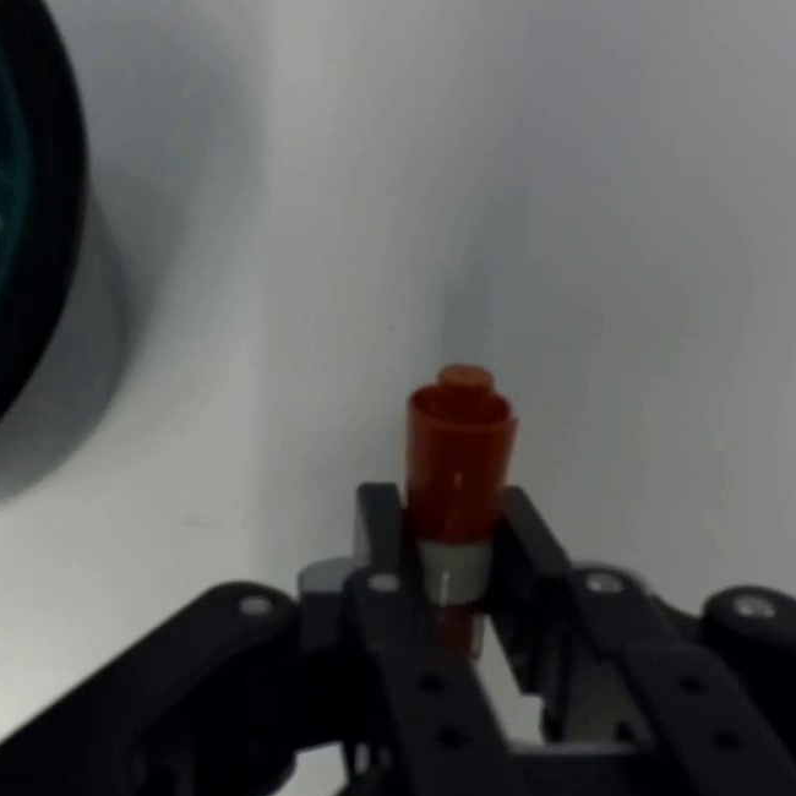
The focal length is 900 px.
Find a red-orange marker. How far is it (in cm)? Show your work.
Location: (461, 467)
Opposite edges: (408, 499), (497, 515)
Size in pixels = √((497 − 408)² + (515 − 499)²) = 90 px
Real size ≈ 1.5 cm
Depth = focal length × real size / size in pixels = 900 × 1.5 / 90 = 15.0 cm
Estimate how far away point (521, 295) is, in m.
0.223
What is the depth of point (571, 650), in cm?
11.7
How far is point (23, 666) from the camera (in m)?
0.210
